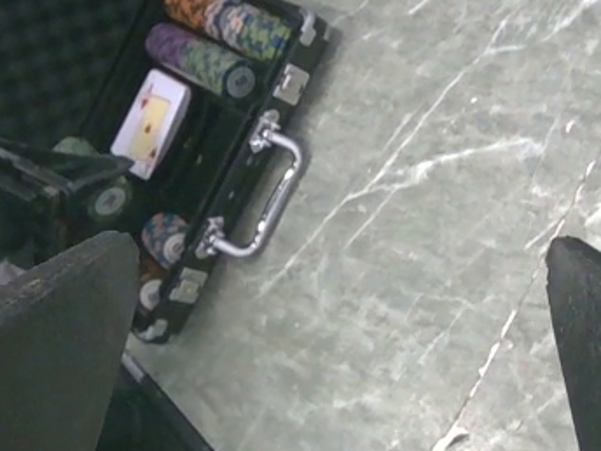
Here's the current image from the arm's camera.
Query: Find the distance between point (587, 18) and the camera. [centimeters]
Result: 46.8 centimeters
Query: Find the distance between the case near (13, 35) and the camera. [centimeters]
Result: 70.4 centimeters
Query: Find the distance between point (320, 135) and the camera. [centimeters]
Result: 60.3 centimeters
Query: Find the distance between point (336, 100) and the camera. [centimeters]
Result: 60.1 centimeters
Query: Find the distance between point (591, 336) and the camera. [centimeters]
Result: 11.7 centimeters
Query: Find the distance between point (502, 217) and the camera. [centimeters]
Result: 48.0 centimeters
